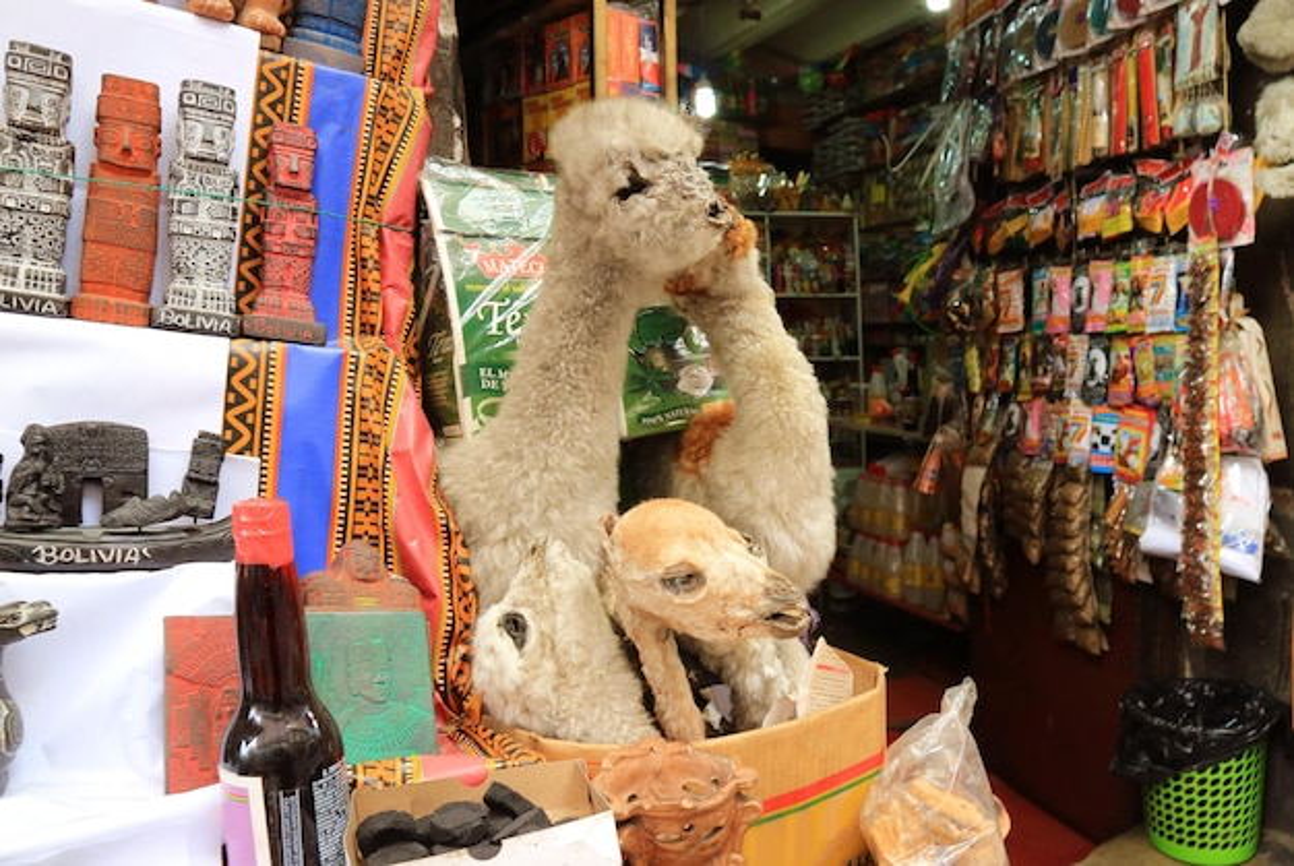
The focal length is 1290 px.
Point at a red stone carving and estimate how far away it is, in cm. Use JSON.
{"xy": [122, 205], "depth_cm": 102.3}
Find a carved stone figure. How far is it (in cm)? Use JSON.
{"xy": [203, 213], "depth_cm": 104.7}
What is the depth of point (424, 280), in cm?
128.0
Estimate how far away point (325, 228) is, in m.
1.154
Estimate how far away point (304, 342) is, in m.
1.109
